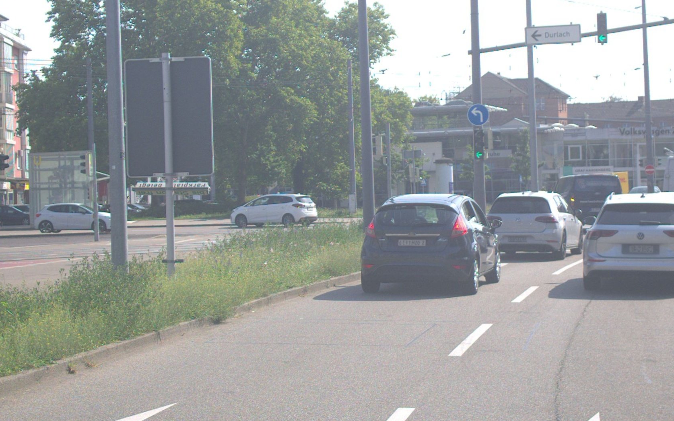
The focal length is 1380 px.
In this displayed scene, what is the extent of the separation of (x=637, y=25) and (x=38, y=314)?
90.6ft

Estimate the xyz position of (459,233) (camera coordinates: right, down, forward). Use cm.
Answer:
(169, 31, 1916)

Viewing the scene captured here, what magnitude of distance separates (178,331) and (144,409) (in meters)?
4.25

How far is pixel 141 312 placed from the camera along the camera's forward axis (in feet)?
43.6

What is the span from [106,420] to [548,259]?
67.6 ft

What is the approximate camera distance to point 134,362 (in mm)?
12246

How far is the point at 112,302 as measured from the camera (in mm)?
13205

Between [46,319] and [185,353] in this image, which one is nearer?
[46,319]

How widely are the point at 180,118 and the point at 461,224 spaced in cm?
414

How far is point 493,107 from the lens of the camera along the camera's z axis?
124ft

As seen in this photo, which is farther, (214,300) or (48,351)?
(214,300)

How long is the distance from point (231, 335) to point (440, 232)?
17.9ft

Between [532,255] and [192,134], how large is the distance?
13.3 metres

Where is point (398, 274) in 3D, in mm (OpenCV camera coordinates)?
(860, 882, 19218)

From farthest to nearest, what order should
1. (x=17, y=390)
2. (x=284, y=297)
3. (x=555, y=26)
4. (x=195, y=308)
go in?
(x=555, y=26) → (x=284, y=297) → (x=195, y=308) → (x=17, y=390)

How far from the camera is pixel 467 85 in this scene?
37.9 meters

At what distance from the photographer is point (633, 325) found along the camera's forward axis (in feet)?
50.8

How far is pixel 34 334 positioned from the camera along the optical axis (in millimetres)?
11077

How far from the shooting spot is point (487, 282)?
19.6m

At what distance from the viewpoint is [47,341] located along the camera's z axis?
1124 centimetres

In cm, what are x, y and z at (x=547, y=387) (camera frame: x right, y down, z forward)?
(163, 136, 1072)

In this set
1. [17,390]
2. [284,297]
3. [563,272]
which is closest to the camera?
[17,390]
